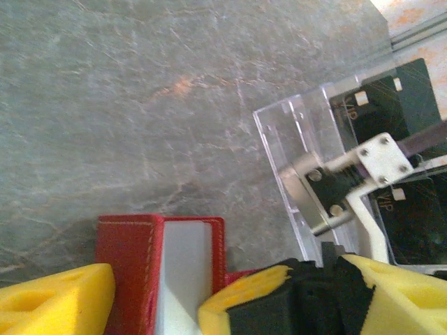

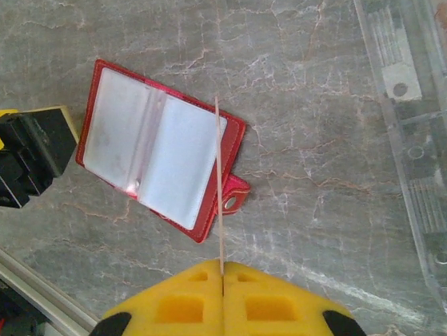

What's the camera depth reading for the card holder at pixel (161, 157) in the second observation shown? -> 25.8 centimeters.
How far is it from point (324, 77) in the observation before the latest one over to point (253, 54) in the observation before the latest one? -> 14.1 centimeters.
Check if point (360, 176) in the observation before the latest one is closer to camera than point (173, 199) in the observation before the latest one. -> Yes.
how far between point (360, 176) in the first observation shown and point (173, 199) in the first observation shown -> 11.2 centimeters.
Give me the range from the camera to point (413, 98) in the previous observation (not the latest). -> 23.8 centimeters.
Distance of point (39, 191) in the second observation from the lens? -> 25.2 centimeters.
